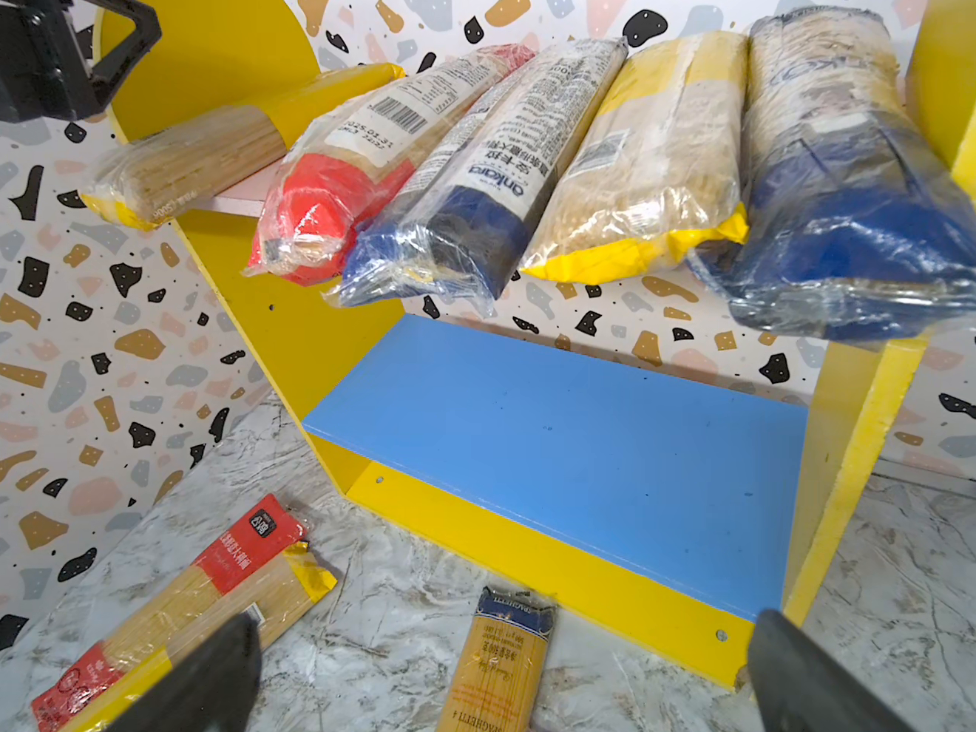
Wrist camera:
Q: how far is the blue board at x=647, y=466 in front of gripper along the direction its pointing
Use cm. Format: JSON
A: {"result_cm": 29.3}
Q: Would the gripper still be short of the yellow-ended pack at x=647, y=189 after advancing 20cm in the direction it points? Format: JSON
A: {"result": false}
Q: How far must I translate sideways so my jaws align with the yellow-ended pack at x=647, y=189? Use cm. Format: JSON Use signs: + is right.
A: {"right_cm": 5.1}
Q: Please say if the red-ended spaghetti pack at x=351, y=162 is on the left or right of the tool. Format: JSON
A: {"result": "left"}
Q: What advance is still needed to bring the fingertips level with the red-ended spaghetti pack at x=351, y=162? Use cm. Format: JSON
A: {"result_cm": 19.6}
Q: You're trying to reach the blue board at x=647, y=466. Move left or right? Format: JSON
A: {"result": "right"}
